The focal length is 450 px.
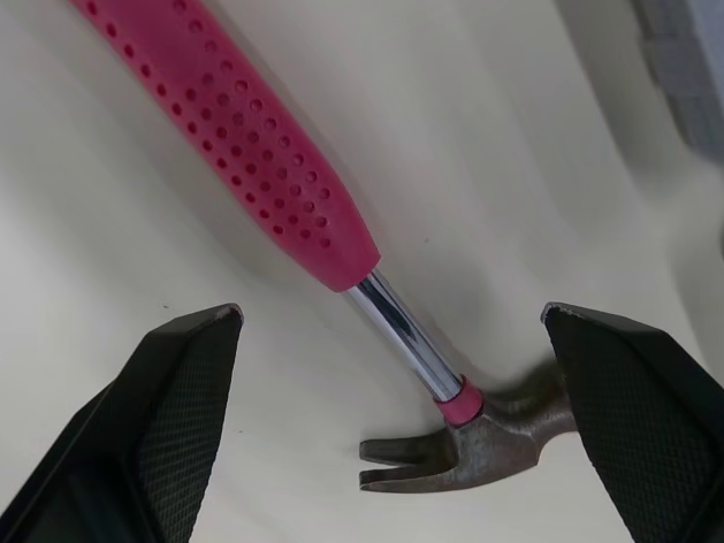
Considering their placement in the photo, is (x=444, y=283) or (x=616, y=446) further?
(x=444, y=283)

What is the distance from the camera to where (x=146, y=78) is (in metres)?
0.09

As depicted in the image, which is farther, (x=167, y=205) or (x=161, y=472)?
(x=167, y=205)

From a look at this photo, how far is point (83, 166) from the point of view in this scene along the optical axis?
0.10 metres

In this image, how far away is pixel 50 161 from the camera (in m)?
0.10

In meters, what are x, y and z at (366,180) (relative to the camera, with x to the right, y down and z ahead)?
(0.001, -0.022, 0.108)

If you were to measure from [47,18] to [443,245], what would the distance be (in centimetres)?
9.9

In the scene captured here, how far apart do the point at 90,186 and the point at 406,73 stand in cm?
7.8

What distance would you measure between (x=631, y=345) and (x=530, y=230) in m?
0.05

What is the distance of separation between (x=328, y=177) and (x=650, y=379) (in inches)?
2.81

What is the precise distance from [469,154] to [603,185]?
0.111ft

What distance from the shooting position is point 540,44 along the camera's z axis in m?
0.10

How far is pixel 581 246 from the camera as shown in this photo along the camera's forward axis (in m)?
0.11

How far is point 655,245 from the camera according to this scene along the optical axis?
0.11 meters

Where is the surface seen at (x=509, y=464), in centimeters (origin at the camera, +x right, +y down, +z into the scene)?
(4.1, 5.4, 12.6)

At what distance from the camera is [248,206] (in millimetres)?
102

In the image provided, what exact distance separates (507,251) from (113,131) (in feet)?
0.32

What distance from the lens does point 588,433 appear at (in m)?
0.09

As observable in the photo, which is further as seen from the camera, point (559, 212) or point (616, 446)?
point (559, 212)

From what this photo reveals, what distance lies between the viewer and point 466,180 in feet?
0.35

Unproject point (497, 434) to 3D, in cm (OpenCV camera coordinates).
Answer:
(3.7, 4.5, 12.4)
